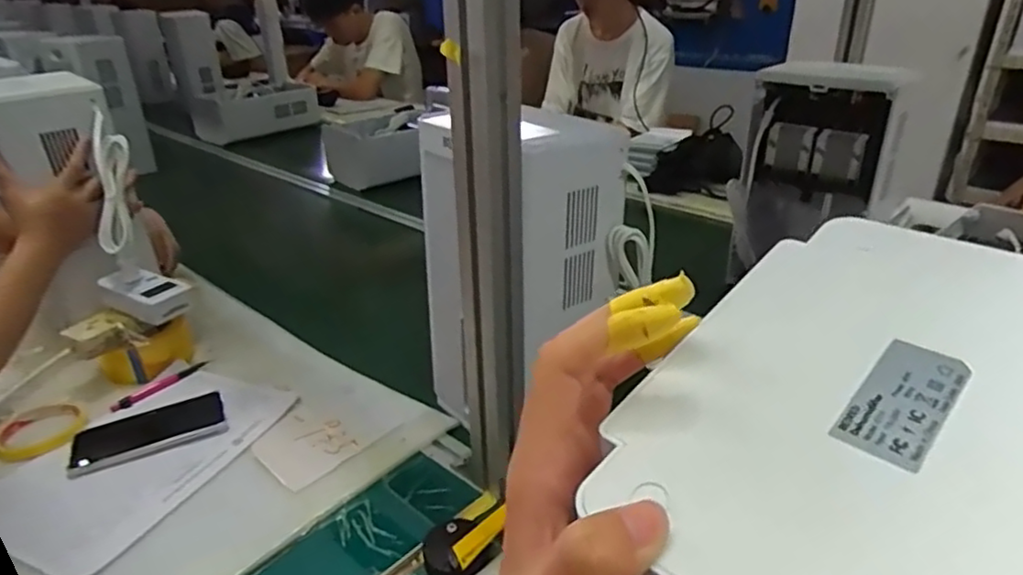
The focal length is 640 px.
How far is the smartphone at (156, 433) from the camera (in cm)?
75.4
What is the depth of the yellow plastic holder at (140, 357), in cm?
88.0
